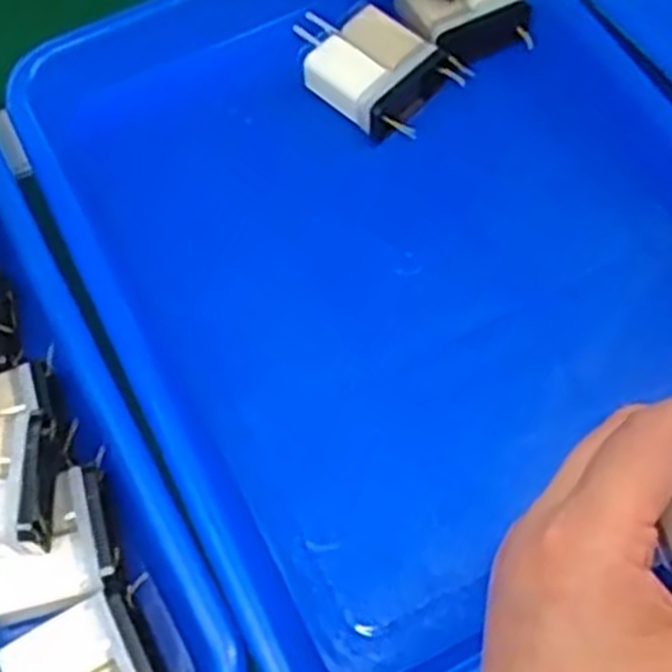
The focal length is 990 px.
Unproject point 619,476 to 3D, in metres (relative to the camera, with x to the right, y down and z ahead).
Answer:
(0.073, 0.036, 0.254)

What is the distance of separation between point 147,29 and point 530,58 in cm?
17.4

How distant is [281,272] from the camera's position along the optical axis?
1.383 feet

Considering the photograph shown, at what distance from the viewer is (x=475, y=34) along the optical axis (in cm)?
44.7

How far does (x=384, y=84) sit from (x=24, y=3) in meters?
0.69

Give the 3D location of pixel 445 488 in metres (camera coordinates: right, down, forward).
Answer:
(0.042, 0.059, 0.379)

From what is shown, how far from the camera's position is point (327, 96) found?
1.466 feet

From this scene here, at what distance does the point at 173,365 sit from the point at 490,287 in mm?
138

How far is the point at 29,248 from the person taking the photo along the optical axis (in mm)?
403

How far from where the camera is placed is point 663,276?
407 mm

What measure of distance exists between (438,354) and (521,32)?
0.16 m

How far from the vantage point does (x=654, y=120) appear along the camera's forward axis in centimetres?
41.2

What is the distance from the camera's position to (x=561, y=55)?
0.44 meters

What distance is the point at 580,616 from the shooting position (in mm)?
244

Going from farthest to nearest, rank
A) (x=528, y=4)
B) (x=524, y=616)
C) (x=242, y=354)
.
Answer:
(x=528, y=4) > (x=242, y=354) > (x=524, y=616)

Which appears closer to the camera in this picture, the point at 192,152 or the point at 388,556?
the point at 388,556

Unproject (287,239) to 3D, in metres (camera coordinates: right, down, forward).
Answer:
(-0.021, -0.042, 0.430)

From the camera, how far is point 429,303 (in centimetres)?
41.9

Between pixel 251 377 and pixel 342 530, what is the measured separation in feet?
0.24

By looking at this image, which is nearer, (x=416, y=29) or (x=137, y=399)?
(x=137, y=399)

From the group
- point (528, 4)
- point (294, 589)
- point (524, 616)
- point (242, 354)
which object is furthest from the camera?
point (528, 4)

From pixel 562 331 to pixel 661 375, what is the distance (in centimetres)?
4.3

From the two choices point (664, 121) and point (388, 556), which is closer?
point (388, 556)
